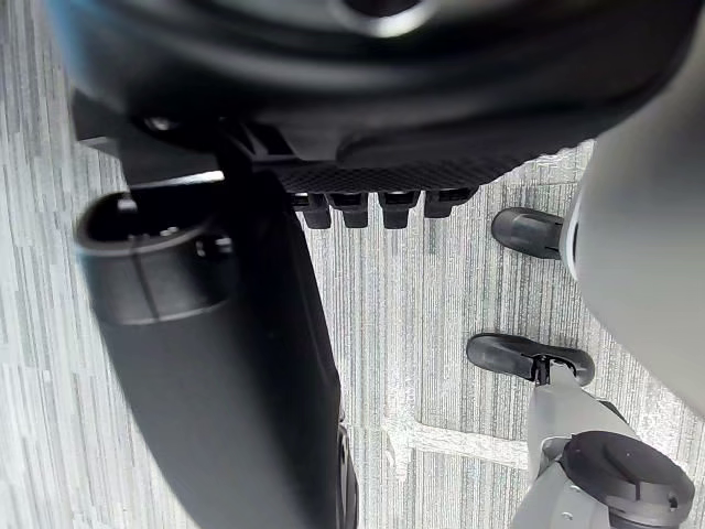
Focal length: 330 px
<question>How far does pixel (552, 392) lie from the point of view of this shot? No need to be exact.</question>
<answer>About 45 centimetres</answer>
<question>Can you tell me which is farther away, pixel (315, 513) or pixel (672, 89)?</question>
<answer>Pixel (672, 89)</answer>
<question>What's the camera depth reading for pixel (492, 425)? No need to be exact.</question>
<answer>About 59 centimetres</answer>
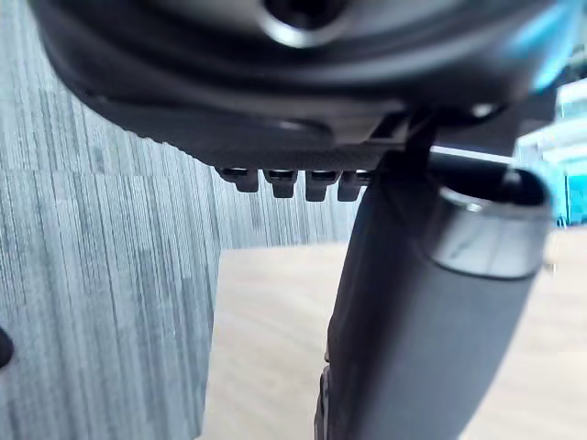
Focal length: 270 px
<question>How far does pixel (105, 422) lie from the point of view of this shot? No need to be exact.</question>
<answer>About 52 centimetres</answer>
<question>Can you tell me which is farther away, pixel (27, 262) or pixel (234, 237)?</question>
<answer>Pixel (234, 237)</answer>
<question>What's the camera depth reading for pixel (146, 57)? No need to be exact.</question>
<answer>About 4 centimetres</answer>
